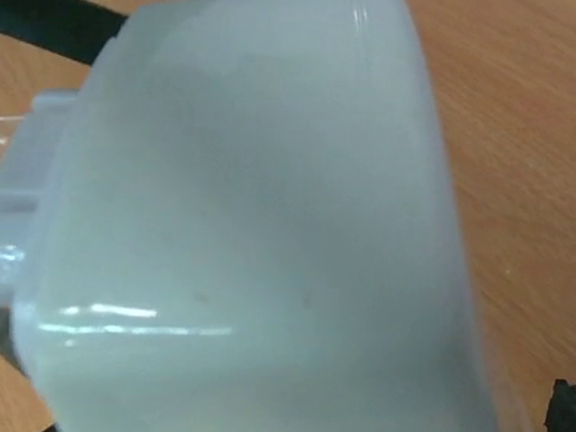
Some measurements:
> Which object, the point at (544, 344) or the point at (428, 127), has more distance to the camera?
the point at (544, 344)
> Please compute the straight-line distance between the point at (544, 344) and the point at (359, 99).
~20.0 centimeters
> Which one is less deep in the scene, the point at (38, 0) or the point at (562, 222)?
the point at (38, 0)
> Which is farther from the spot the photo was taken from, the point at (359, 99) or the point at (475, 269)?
the point at (475, 269)
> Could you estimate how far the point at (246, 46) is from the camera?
~7.6 centimeters
